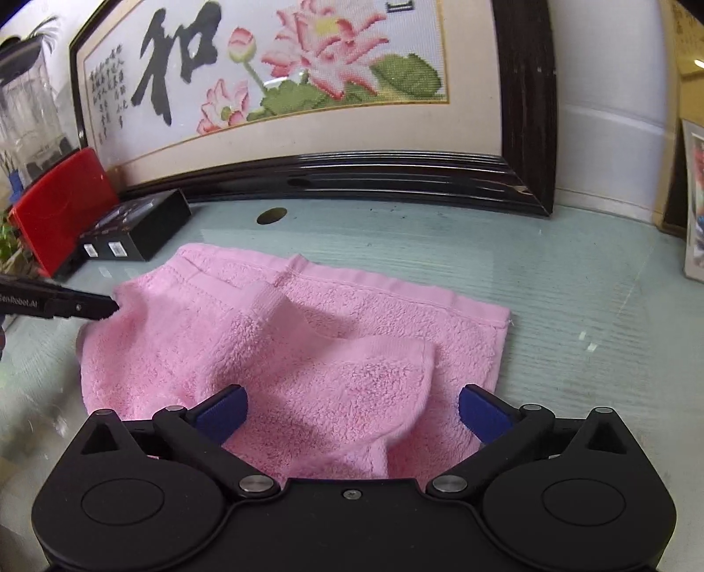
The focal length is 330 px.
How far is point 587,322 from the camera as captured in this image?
0.173 metres

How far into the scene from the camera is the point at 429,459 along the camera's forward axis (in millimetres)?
121

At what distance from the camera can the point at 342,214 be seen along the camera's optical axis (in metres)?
0.310

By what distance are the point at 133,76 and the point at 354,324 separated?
1.786 feet

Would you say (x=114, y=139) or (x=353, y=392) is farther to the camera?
(x=114, y=139)

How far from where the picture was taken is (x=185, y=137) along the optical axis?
0.369 metres

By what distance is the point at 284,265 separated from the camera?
250 mm

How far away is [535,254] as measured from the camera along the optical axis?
0.732ft

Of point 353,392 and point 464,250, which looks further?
point 464,250

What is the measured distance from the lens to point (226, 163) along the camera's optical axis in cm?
36.8

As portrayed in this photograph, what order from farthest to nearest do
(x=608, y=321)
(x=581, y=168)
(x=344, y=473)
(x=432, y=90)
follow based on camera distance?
1. (x=581, y=168)
2. (x=432, y=90)
3. (x=608, y=321)
4. (x=344, y=473)

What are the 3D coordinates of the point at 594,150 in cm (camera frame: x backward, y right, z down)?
(-24.4, 24.6, -16.3)

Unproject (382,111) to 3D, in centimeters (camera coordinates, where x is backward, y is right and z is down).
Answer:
(-26.2, 2.4, -18.0)

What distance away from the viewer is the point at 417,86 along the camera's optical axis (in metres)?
0.235

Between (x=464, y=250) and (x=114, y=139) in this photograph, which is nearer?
(x=464, y=250)

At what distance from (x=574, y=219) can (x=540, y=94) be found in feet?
0.386

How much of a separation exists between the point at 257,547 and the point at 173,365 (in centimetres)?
16.5

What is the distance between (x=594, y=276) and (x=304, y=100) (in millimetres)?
309

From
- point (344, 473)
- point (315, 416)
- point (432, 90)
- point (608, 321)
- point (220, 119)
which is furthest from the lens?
point (220, 119)

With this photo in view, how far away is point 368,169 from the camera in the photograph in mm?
290

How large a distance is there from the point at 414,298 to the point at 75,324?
38.6cm

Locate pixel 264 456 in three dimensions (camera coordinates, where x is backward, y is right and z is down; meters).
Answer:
(-0.127, -0.039, 0.063)

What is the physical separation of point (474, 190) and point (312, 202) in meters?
0.172
